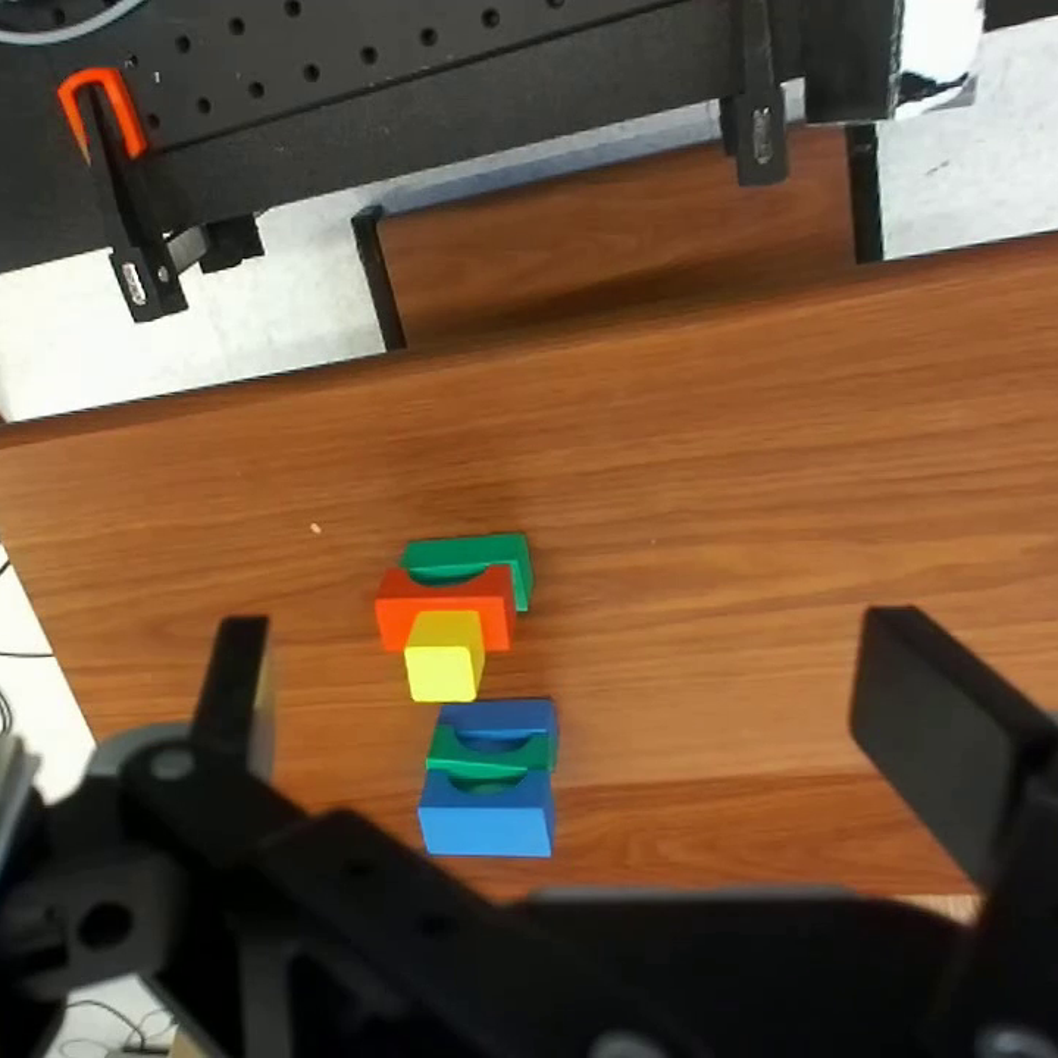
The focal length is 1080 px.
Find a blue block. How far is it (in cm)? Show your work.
Position in the image: (481, 817)
Endpoints: (418, 814), (553, 814)
Size in pixels = 553 - 418 = 135 px
Physical size ≈ 6.4 cm
Depth = focal length · physical size / size in pixels = 1080 · 6.4 / 135 = 51.2 cm
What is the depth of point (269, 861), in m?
0.09
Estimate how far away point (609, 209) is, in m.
0.80
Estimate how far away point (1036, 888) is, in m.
0.09
